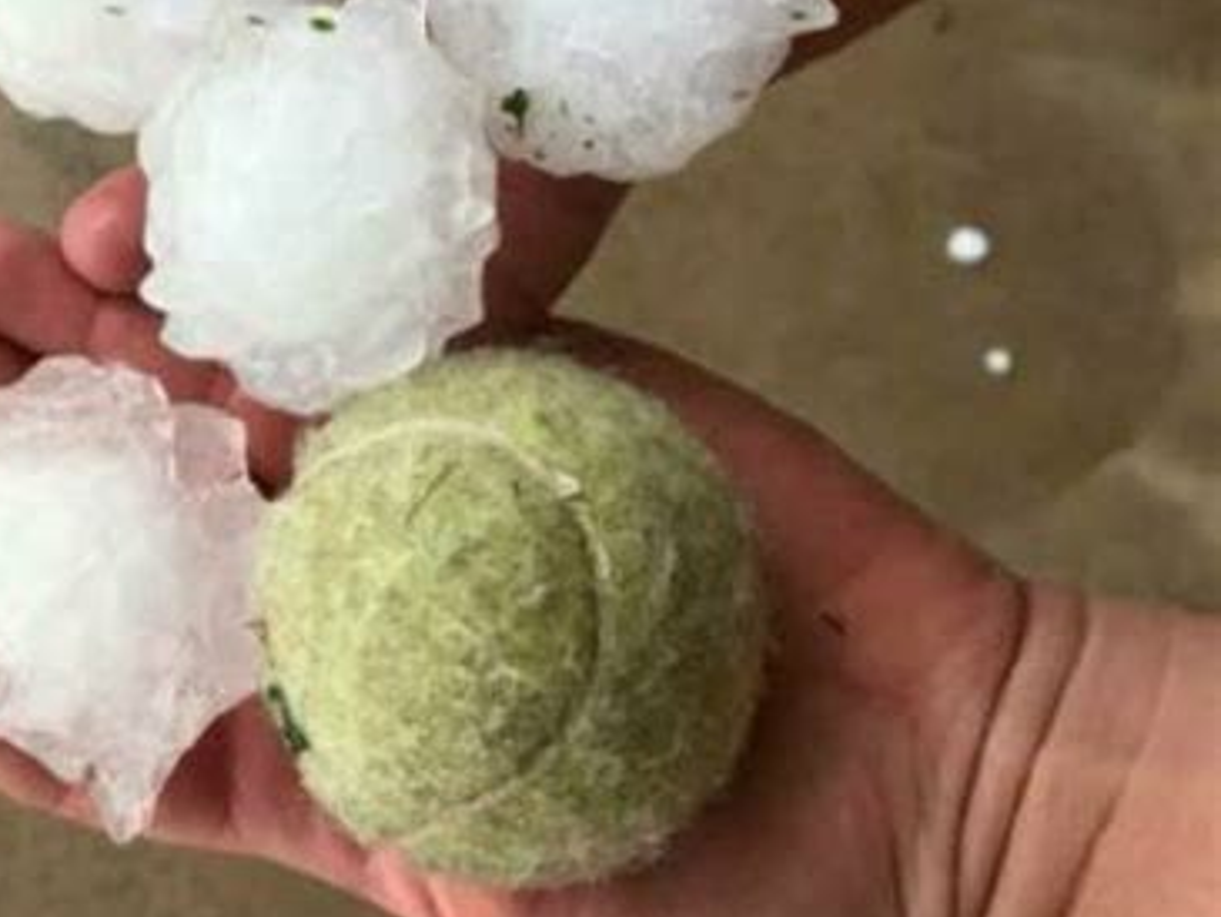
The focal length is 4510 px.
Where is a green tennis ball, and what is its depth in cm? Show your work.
Position in the image: (510, 620)
Endpoints: (443, 366), (583, 875)
Size in pixels = √((583 − 443)² + (875 − 366)²) = 528 px
Real size ≈ 6.5 cm
Depth = focal length × real size ÷ size in pixels = 4510 × 6.5 ÷ 528 = 55.5 cm
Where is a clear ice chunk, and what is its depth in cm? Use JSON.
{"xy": [68, 577], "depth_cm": 60.6}
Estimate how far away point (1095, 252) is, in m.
0.81
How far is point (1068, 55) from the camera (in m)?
0.82
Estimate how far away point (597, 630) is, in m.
0.56
